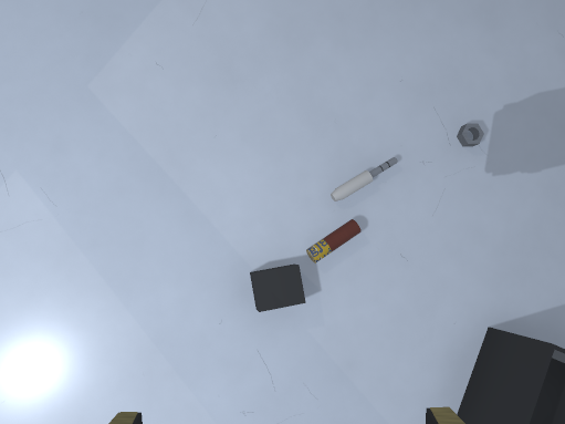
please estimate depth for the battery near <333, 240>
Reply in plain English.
It's 40 cm away.
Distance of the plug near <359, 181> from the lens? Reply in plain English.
Somewhere near 41 cm.
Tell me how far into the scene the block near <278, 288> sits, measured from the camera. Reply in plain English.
Around 38 cm.
